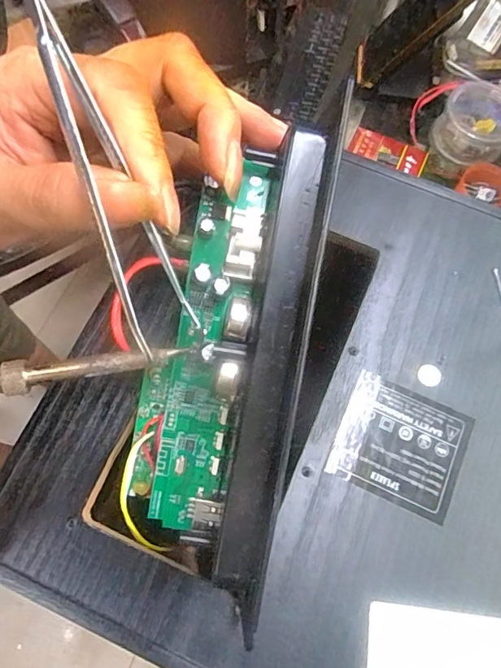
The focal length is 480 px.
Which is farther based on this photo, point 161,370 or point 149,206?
point 161,370

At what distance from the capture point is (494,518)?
0.667ft

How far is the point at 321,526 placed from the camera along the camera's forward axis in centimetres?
20.0

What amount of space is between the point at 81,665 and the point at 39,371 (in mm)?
1293

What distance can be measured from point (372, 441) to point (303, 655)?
0.087 metres

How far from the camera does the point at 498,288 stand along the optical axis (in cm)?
23.6

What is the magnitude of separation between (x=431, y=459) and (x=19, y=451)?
7.01 inches

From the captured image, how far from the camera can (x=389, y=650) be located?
0.187 metres

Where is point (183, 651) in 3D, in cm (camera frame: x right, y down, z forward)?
(-2.6, 12.1, 18.3)

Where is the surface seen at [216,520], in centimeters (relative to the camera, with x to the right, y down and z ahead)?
(-1.4, 7.5, 19.3)

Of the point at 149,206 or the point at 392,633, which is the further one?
the point at 392,633

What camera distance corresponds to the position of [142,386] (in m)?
0.214

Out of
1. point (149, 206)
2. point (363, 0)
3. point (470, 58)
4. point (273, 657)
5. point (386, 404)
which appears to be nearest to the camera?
point (149, 206)

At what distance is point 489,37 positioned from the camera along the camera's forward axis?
53.8 cm

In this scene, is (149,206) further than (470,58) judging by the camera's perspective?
No

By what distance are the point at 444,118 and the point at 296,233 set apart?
0.459 metres

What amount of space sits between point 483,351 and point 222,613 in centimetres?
16.3

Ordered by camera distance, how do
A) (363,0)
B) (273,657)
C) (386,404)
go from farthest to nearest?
(363,0) → (386,404) → (273,657)

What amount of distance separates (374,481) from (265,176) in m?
0.136

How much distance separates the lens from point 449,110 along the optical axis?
518 mm

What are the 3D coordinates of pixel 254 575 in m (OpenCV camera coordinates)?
(0.002, 0.083, 0.164)

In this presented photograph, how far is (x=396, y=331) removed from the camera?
0.228 m

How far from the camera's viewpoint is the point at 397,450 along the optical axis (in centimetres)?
21.1
